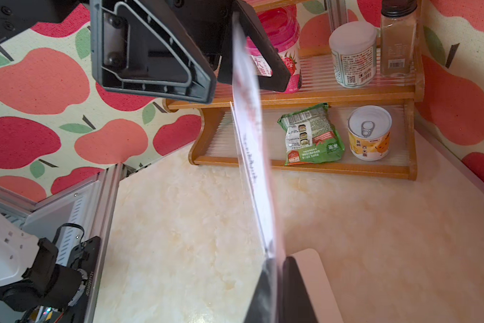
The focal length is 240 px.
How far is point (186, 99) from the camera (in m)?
0.134
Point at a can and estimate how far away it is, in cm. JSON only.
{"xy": [370, 122], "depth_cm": 43.8}
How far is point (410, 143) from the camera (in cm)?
43.6
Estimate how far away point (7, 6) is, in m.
0.162
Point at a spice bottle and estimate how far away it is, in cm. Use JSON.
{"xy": [398, 4], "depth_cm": 31.4}
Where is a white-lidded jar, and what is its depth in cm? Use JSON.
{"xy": [353, 38], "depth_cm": 35.8}
